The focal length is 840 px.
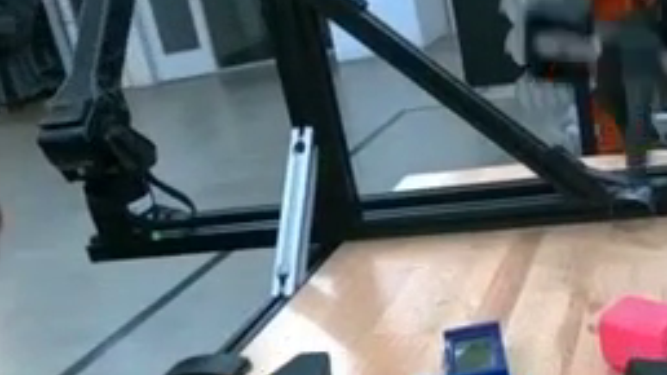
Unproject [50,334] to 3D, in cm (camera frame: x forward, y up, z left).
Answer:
(299.3, -52.6, 99.6)

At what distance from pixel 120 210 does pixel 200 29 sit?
14.490 ft

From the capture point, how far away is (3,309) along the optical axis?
3377mm

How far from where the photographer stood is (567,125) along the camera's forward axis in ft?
9.034

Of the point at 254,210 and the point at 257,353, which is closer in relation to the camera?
the point at 257,353

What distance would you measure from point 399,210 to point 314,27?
0.580 feet

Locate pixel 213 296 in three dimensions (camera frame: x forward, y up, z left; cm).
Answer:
(300.6, -39.3, 42.4)

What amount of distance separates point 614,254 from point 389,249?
0.195 m

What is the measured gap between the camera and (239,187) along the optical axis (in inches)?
136.72

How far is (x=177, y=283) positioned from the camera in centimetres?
321.2

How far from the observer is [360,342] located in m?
0.546

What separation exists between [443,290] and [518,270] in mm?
58

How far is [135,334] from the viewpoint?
2825 mm

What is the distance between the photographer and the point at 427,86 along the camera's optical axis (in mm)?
679

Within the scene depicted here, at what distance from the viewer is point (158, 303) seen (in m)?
3.033

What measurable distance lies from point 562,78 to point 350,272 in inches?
10.82

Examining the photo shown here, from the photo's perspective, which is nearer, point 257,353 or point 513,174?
point 257,353

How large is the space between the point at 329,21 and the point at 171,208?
10.52 inches

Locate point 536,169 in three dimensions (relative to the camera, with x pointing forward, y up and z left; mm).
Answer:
(664, 14, -164)

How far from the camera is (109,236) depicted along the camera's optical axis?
0.848 m
